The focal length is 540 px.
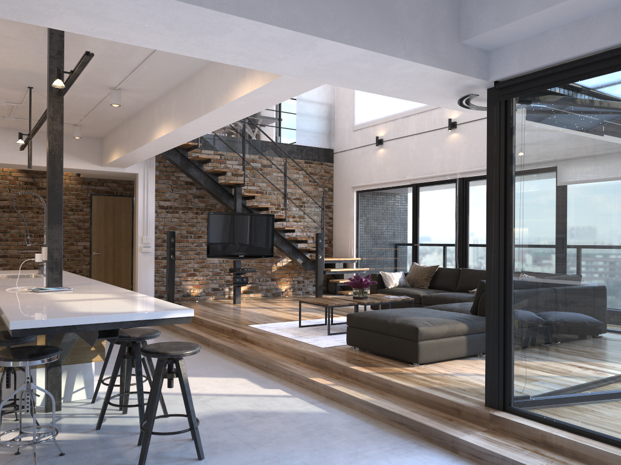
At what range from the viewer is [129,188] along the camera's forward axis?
10.5 metres

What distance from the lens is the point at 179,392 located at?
175 inches

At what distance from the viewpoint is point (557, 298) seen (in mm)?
3099

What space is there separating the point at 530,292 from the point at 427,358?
1.51 meters

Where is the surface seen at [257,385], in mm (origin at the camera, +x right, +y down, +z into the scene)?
(-461, 1259, 4674)

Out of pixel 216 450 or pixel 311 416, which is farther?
pixel 311 416

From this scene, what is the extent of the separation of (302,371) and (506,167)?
251 cm

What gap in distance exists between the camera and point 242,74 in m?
4.31

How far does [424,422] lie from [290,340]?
2.46 m

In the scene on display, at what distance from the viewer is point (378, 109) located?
9828 mm

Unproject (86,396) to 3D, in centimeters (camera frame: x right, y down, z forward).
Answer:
(-176, 123, 423)

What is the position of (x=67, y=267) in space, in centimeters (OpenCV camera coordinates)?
(-447, 50, 989)

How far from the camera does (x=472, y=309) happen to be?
5275 mm

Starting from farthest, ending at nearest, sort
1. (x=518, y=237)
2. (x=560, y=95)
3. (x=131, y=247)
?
(x=131, y=247) → (x=518, y=237) → (x=560, y=95)

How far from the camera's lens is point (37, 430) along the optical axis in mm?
3528

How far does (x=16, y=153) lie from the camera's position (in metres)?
7.88

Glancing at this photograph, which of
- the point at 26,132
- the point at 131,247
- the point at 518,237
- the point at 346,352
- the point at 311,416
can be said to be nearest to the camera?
the point at 518,237

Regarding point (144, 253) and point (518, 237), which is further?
point (144, 253)

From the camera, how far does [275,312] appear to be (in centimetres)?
798

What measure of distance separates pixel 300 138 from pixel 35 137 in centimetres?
465

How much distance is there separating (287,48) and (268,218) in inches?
251

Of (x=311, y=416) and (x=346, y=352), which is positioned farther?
(x=346, y=352)

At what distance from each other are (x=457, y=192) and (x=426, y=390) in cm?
498
